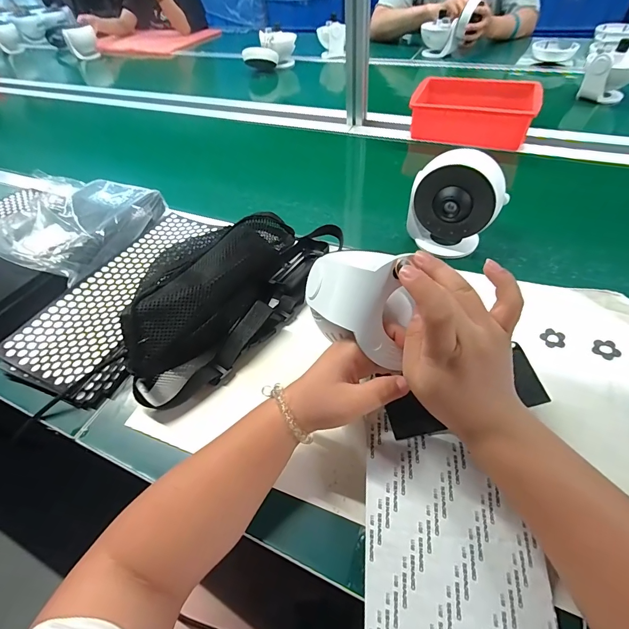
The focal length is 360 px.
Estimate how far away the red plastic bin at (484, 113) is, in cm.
78.8
